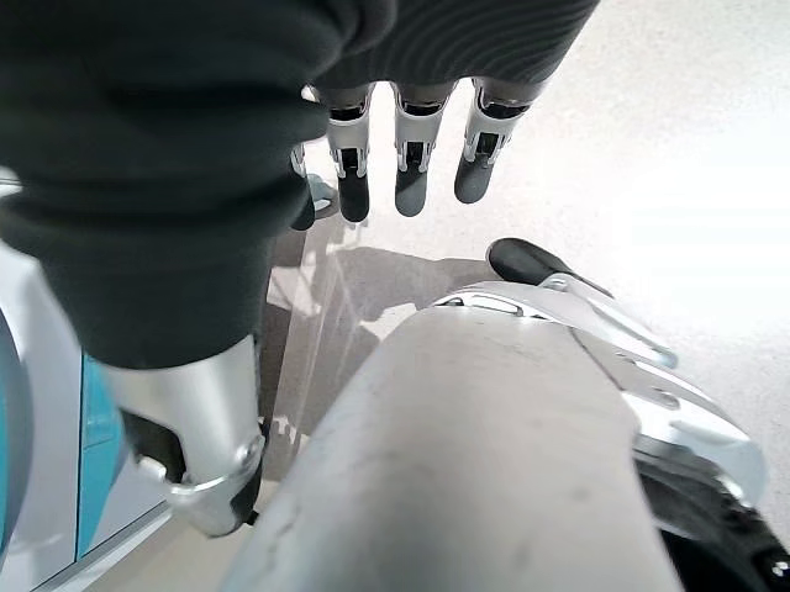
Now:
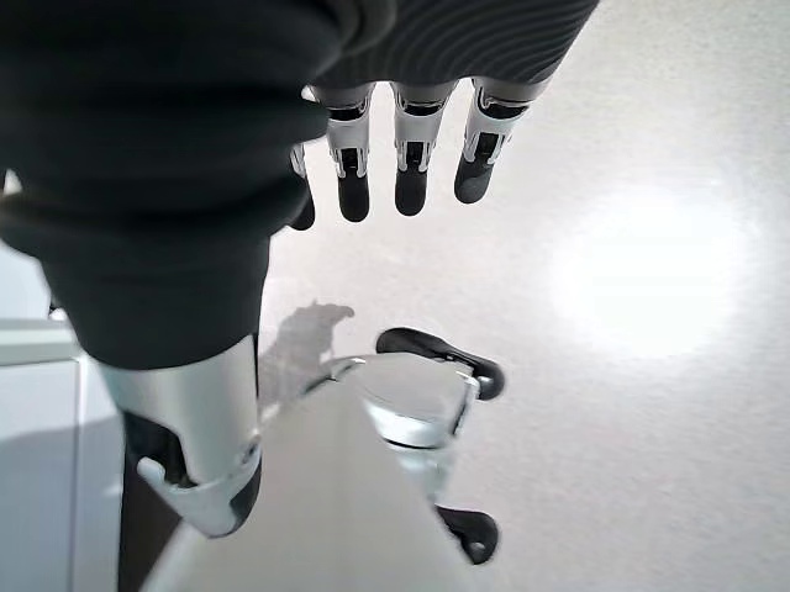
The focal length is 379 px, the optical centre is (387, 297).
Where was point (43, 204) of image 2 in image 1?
on the gripper
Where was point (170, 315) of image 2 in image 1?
on the gripper
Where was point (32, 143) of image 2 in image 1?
on the gripper
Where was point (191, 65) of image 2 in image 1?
on the gripper
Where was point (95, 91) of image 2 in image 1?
on the gripper
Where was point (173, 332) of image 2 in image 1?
on the gripper
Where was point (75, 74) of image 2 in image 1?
on the gripper
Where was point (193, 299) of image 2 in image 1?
on the gripper
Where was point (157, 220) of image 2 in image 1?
on the gripper
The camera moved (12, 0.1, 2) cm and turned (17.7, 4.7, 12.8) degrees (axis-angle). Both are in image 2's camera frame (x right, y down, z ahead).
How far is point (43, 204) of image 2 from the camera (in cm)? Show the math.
Match in image 1: it moves with the camera, so can't triangulate
Depth: about 4.8 cm
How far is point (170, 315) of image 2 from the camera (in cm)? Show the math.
Match in image 1: it moves with the camera, so can't triangulate
Depth: about 5.8 cm
